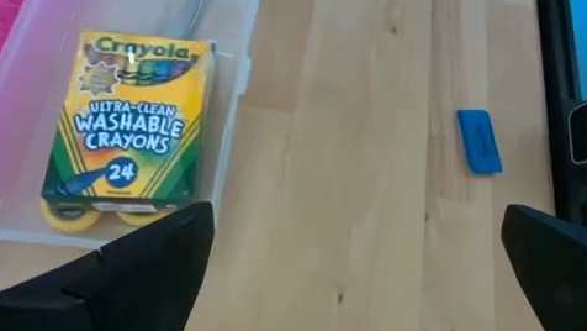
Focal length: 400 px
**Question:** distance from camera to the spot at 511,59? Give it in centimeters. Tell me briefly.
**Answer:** In this image, the depth of the spot at 511,59 is roughly 30.4 cm.

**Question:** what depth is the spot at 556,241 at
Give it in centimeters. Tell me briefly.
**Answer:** The depth of the spot at 556,241 is 8.2 cm.

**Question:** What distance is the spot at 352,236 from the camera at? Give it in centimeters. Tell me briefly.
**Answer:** The distance from the camera to the spot at 352,236 is 24.6 cm.

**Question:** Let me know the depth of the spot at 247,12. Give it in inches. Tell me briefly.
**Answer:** The spot at 247,12 sits 11.0 in from the camera.

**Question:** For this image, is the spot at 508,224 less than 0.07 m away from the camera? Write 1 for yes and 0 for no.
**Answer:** 0

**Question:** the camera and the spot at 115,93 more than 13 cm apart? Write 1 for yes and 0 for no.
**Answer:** 1

